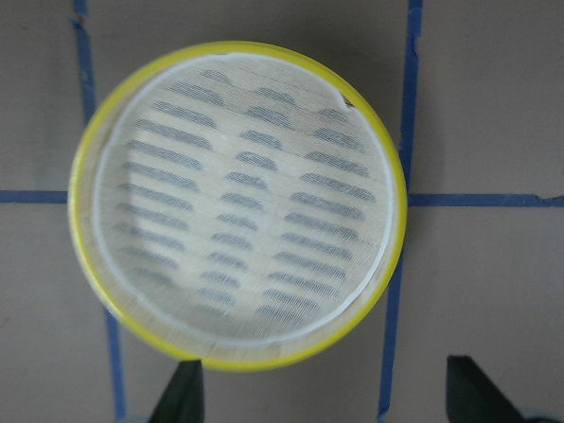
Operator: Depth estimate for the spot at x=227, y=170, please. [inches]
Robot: about 11.1 inches
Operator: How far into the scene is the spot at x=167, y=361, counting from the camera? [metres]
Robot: about 0.312 metres
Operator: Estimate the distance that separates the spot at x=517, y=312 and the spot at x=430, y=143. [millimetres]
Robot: about 139 millimetres
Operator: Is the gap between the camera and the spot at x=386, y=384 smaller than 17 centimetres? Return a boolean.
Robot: false
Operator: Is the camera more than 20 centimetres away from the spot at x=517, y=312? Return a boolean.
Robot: true
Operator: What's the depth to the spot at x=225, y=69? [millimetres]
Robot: about 254 millimetres
